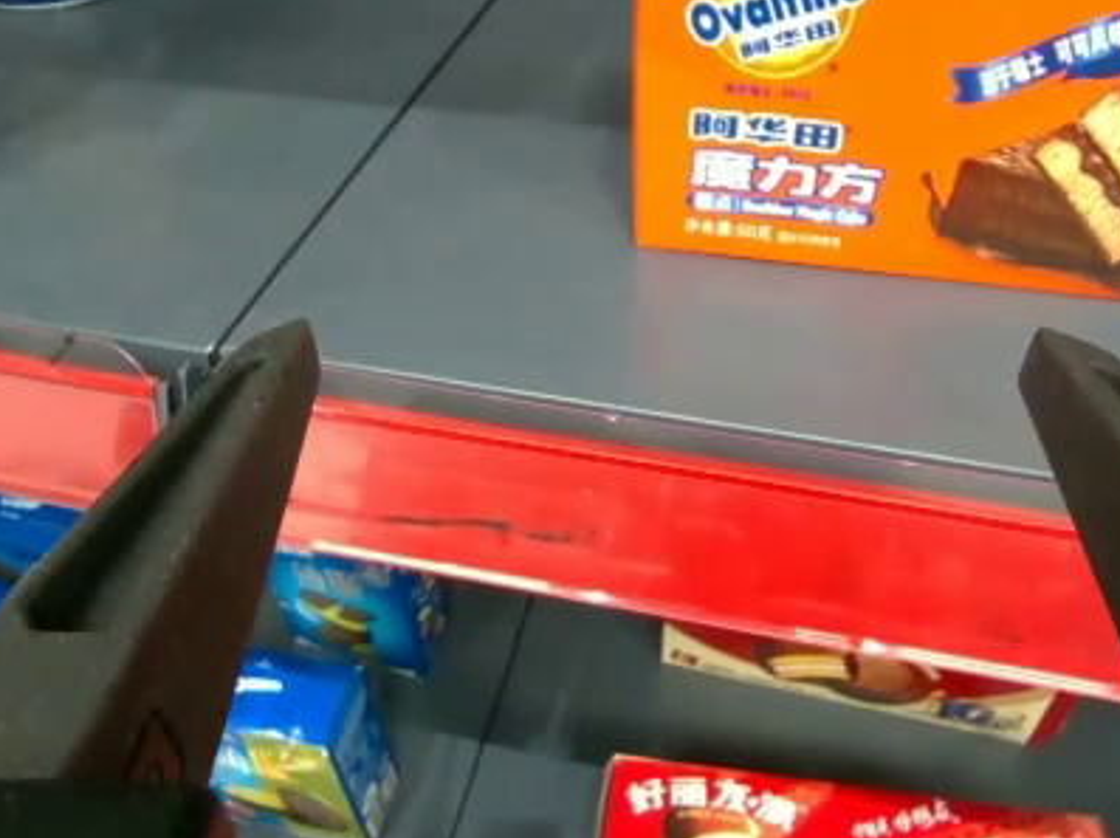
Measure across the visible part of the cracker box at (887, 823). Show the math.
Real size ≈ 24.7 cm
Opposite edges: (603, 813), (1102, 831)
Size in the image = √((1102 − 603)² + (831 − 813)²) = 499 px
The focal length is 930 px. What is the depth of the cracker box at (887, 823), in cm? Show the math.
Depth = focal length × real size ÷ size in the image = 930 × 24.7 ÷ 499 = 46.0 cm
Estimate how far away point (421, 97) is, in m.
0.339
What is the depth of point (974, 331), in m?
0.247
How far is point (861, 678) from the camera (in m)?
0.602
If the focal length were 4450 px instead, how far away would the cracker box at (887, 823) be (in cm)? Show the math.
Depth = focal length × real size ÷ size in the image = 4450 × 24.7 ÷ 499 = 220.3 cm
